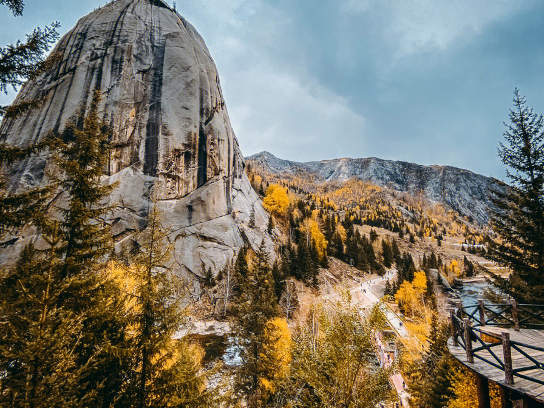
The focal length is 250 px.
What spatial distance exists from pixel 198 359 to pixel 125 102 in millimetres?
48392

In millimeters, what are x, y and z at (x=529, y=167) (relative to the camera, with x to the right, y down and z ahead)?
(12705, -1856, 12954)

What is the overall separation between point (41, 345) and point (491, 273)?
17.3m

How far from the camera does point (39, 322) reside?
16.9 ft

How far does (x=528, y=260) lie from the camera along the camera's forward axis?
498 inches

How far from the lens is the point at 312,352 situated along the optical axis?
29.5ft

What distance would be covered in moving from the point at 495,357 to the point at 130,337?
9.44 metres

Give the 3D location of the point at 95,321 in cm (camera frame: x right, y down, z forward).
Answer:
(-482, 316, 665)

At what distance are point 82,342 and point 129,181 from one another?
4238 cm

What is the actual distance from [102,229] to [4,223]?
2.93 m

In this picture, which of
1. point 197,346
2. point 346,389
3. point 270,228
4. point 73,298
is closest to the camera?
point 73,298

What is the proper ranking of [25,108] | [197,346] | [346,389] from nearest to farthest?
[25,108] < [346,389] < [197,346]

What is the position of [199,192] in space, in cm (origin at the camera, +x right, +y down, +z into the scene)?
(-1425, -233, 4721)

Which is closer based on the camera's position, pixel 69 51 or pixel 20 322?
pixel 20 322

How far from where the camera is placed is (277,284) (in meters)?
39.6

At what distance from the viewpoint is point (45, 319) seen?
17.1ft

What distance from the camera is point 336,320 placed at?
892cm

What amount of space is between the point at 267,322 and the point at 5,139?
59.6 m

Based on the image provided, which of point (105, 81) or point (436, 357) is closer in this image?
point (436, 357)

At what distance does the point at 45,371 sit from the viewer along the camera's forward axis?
5048 millimetres

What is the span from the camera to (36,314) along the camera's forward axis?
20.0 feet

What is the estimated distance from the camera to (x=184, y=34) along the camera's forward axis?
5391 centimetres

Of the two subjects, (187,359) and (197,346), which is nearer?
(187,359)
